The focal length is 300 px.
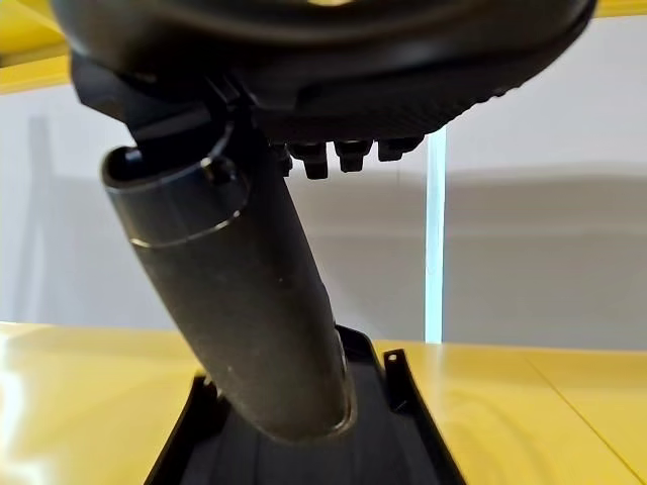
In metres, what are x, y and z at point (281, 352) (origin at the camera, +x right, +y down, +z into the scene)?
(-0.010, 0.024, 0.073)

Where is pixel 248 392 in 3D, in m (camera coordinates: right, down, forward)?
(-0.019, 0.036, 0.077)

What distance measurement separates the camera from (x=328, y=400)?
0.280 ft

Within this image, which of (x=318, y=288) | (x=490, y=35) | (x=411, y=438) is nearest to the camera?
(x=490, y=35)

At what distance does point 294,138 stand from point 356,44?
27mm

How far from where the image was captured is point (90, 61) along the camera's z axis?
0.054m

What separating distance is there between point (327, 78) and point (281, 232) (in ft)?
0.100

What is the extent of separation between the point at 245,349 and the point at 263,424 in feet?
0.091

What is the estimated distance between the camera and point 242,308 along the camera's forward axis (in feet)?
0.210

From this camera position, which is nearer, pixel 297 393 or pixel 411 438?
pixel 297 393

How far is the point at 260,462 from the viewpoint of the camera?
0.148 m

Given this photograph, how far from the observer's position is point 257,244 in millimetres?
60

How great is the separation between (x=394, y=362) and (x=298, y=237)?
0.336 feet

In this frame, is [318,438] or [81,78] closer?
[81,78]

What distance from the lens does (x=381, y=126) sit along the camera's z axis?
70 mm

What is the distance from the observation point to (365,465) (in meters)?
0.110

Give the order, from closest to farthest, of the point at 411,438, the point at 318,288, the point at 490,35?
the point at 490,35 → the point at 318,288 → the point at 411,438

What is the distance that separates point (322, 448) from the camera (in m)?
0.152

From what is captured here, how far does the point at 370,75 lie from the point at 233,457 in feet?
0.536

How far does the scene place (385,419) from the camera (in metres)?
0.118

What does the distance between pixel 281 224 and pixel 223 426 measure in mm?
131

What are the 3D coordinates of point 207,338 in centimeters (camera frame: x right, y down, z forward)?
(-2.5, 1.9, 6.8)

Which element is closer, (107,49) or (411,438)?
(107,49)
